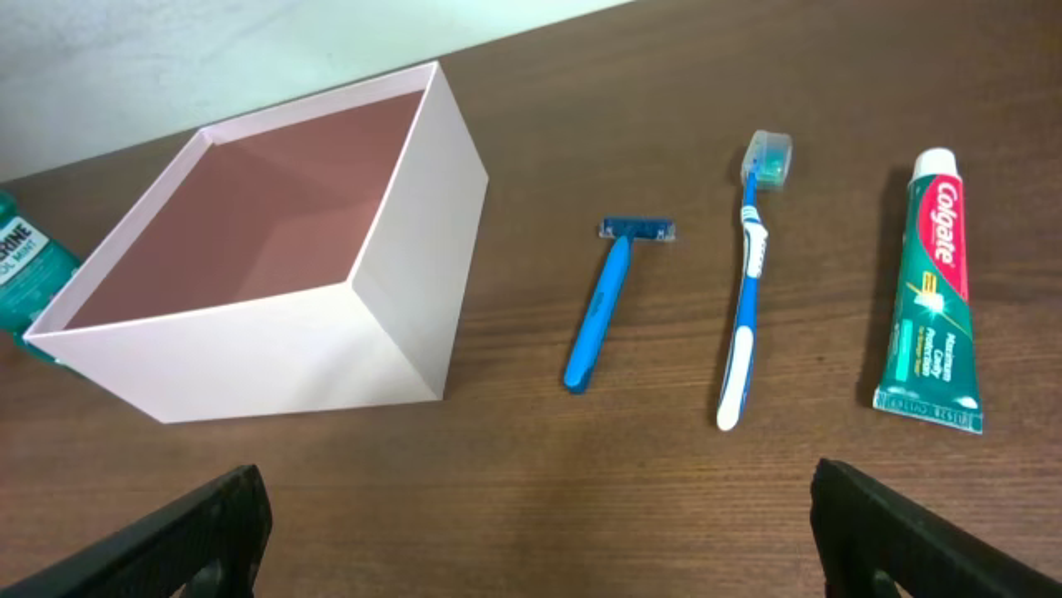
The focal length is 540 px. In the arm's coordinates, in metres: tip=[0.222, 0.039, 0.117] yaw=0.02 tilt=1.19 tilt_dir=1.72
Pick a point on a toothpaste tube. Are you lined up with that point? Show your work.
Toothpaste tube: at (926, 389)
Going straight down, the gripper lands: below the picture
Gap right in the picture ~ 0.121 m
Gap up in the picture ~ 0.074 m
Picture right, in the arm's axes = (cos(yaw), sin(yaw)) = (cos(0.02), sin(0.02)) = (1.000, 0.020)
Picture up, in the arm's axes = (-sin(yaw), cos(yaw)) = (-0.020, 1.000)
Move = gap right * picture right + gap up * picture up = 0.121 * (1.000, 0.020) + 0.074 * (-0.020, 1.000) = (0.120, 0.076) m
Target = tip + move = (0.222, 0.039) + (0.120, 0.076) = (0.342, 0.115) m
Distance to move = sqrt(0.120**2 + 0.076**2) = 0.142 m
Lined up (within 0.02 m)? 0.142 >= 0.02, so no
